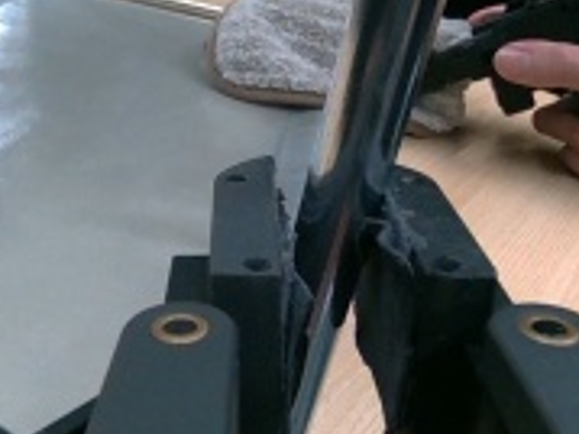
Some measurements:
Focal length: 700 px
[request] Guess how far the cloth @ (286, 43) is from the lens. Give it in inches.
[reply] 17.2 inches
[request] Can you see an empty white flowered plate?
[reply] no
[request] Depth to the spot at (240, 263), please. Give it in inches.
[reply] 3.2 inches
